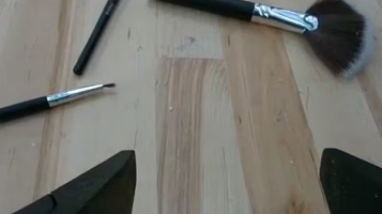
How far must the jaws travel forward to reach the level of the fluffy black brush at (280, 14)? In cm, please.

The fluffy black brush at (280, 14) is 13.7 cm ahead.

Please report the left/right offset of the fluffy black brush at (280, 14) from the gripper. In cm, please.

Estimate: 4.4 cm to the right.

